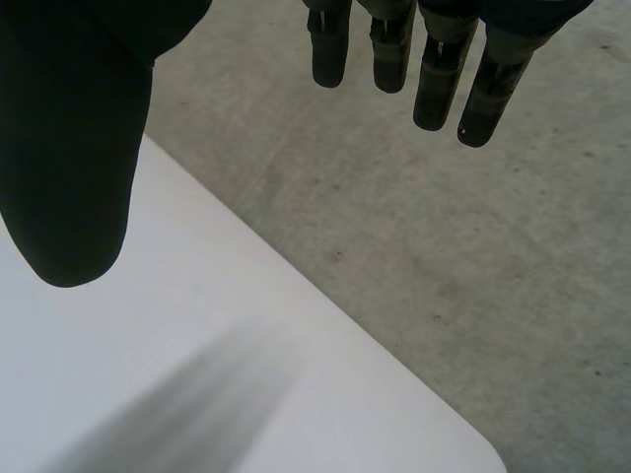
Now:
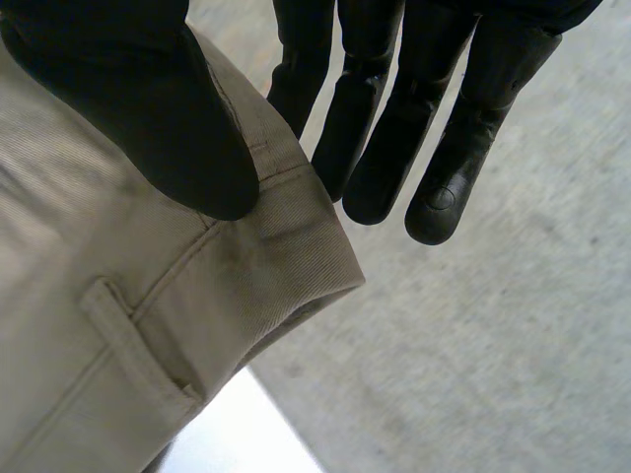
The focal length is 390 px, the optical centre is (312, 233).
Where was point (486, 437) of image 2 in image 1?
[545, 283]
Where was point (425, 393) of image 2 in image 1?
[477, 252]
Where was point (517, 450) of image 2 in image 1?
[578, 290]
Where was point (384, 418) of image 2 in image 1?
[436, 284]
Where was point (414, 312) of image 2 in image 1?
[457, 171]
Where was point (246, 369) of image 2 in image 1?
[287, 263]
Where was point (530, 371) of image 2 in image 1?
[589, 208]
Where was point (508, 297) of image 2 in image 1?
[560, 134]
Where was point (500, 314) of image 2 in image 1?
[552, 155]
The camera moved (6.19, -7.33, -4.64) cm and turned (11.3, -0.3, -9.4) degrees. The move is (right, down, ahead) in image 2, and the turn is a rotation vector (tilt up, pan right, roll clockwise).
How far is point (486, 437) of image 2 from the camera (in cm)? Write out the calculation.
In image 1: (545, 283)
Lens distortion: small
Without the rotation = (545, 283) rotated by (-11.3, 0.3, 9.4) degrees = (543, 405)
Parallax in x = 543 - 486 = 57 px
Pixels from centre = 543 - 312 = 231 px
Depth = (focal length * move right - pixels from centre * move ahead) / parallax = (390 * 6.19 - 231 * (-4.64)) / 57 = (2414.1 - (-1071.84)) / 57 = 3485.94 / 57 = 61.2 cm
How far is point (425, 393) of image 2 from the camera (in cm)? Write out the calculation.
In image 1: (477, 252)
Lens distortion: small
Without the rotation = (477, 252) rotated by (-11.3, 0.3, 9.4) degrees = (474, 359)
Parallax in x = 474 - 425 = 49 px
Pixels from centre = 474 - 312 = 162 px
Depth = (focal length * move right - pixels from centre * move ahead) / parallax = (390 * 6.19 - 162 * (-4.64)) / 49 = (2414.1 - (-751.68)) / 49 = 3165.78 / 49 = 64.6 cm
